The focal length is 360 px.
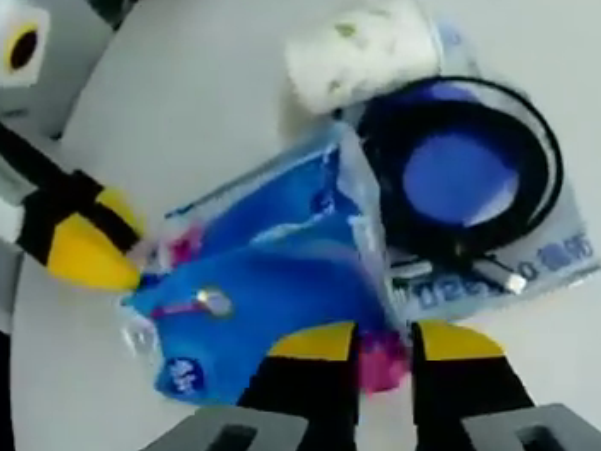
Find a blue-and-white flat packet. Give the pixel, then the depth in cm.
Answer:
[547, 263], 13.3 cm

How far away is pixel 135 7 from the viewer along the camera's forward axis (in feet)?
1.603

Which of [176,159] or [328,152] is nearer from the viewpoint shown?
[328,152]

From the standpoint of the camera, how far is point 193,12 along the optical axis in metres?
0.396

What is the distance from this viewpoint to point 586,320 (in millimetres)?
126

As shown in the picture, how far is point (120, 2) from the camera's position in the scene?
1375 millimetres

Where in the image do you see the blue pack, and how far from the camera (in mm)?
[267,272], 134 mm

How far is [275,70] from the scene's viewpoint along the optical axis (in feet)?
0.908

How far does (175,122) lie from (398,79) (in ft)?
0.592

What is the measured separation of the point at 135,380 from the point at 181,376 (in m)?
0.045

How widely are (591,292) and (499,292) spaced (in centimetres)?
5.7

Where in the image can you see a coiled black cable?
(468, 169)

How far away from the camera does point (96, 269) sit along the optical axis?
0.142m

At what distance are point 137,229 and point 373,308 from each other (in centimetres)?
14.3

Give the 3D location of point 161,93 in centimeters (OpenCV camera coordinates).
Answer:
(-13.4, -11.4, 30.2)

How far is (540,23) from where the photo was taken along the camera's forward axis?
0.242 metres

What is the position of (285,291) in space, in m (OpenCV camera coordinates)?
(-0.006, 0.025, 0.134)

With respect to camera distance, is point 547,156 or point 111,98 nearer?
point 547,156

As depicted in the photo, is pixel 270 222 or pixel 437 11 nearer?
pixel 270 222

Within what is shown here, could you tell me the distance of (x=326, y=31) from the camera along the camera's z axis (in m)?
0.175

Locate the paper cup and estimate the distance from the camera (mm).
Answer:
(359, 50), 172 mm
